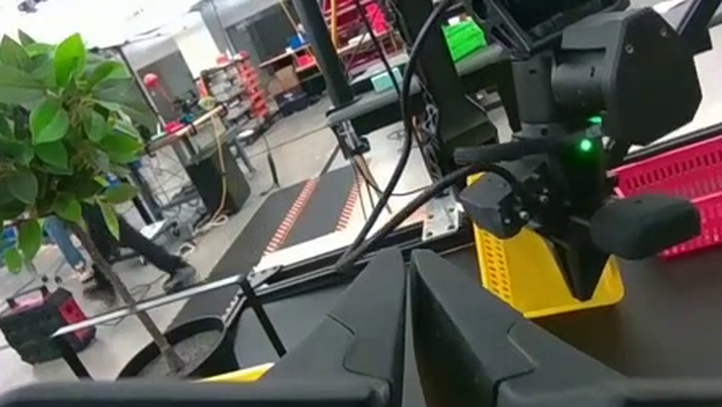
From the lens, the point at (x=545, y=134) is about 13.6 inches away.
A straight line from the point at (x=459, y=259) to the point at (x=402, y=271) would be 22.3 inches long.
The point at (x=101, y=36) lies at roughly 155.0 inches from the camera.
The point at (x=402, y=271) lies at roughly 3.7 inches from the camera.
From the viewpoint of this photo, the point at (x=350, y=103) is 44.2 inches away.
